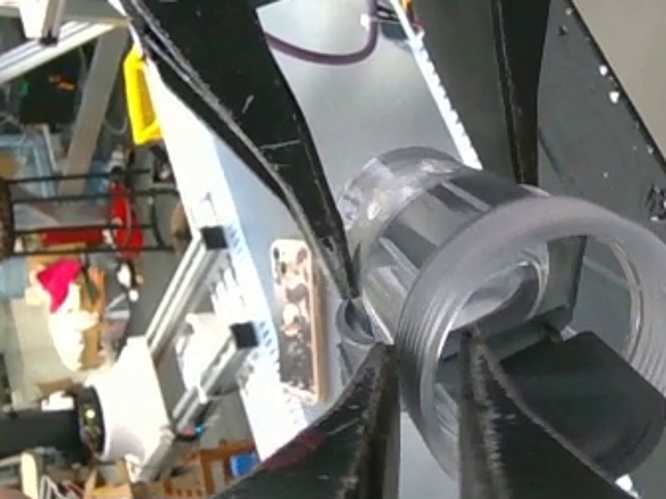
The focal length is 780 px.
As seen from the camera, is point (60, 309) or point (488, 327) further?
point (60, 309)

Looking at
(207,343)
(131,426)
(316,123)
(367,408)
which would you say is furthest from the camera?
(131,426)

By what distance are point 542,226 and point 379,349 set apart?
0.124ft

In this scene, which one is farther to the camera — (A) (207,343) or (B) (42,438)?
(B) (42,438)

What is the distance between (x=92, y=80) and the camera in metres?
3.446

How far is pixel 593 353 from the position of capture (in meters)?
0.154

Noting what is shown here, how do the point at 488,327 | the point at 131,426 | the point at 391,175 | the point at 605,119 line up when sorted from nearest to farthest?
the point at 488,327 → the point at 391,175 → the point at 605,119 → the point at 131,426

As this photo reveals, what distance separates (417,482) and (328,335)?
160 millimetres

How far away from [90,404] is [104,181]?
9.330 feet

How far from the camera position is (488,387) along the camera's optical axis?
4.53 inches

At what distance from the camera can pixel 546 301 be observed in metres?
0.158

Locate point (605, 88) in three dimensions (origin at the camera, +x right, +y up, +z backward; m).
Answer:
(0.152, 0.090, -0.415)

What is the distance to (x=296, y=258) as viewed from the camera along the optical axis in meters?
0.720

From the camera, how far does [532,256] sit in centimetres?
15.5

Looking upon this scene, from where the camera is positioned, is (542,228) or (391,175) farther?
(391,175)

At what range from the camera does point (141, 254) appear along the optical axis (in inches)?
157.16

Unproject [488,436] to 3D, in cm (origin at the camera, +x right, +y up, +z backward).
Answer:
(2.0, -2.3, -9.5)

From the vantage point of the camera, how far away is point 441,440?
150 millimetres

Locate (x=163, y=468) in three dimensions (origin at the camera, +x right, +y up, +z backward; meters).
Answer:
(-0.224, -0.296, -1.091)

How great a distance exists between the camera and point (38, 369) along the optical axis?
473.6cm

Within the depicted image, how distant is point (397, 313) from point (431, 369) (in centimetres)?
2.0

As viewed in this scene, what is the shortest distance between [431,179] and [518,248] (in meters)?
0.041

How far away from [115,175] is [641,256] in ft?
12.356
